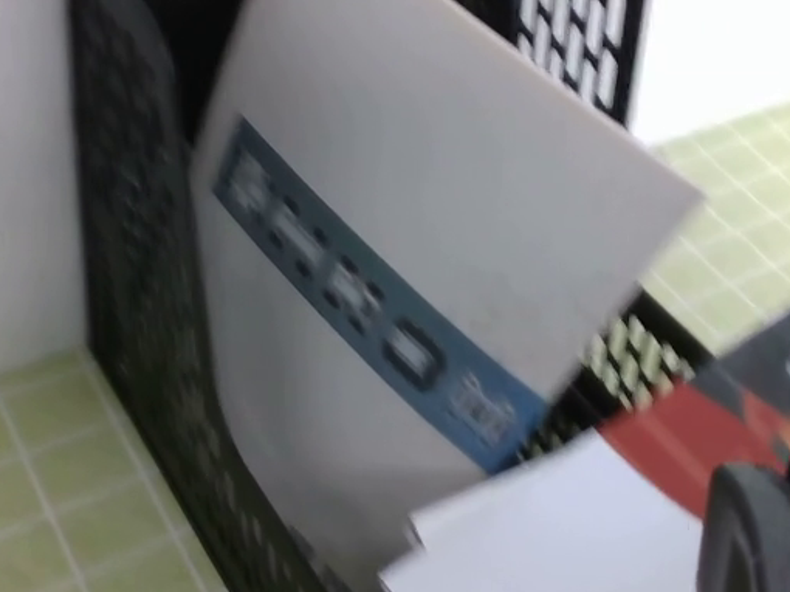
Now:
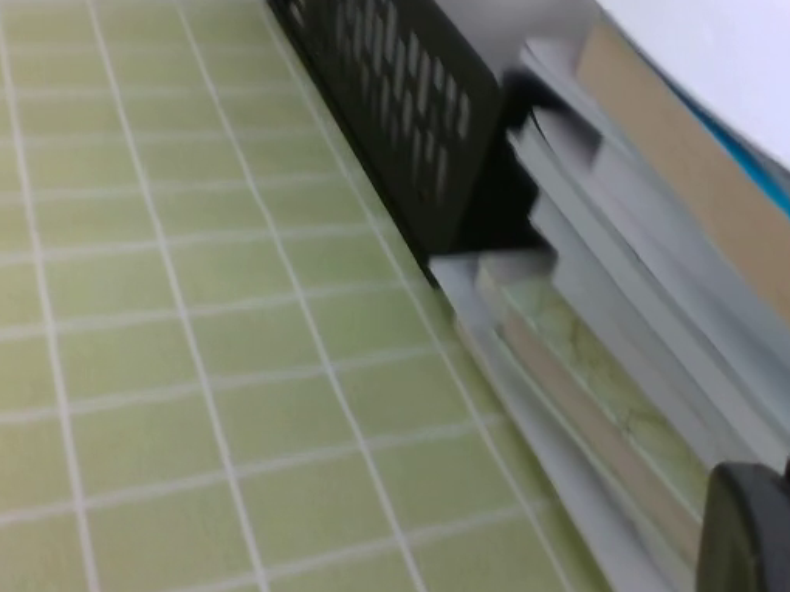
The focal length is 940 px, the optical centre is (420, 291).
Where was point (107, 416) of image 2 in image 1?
out of view
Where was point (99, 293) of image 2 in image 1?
out of view
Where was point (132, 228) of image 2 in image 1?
out of view
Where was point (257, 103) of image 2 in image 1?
[101, 517]
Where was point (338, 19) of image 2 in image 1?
[171, 429]
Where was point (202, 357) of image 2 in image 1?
out of view
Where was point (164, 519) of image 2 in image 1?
out of view
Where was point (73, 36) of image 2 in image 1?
out of view
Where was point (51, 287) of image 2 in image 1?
out of view
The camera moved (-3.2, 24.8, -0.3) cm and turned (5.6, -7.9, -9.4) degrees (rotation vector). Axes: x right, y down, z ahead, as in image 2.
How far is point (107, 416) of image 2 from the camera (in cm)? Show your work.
In image 1: out of view, so can't triangulate
Depth by eye ≈ 33.4 cm
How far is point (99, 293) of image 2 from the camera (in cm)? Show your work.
In image 1: out of view, so can't triangulate
Depth by eye ≈ 37.9 cm
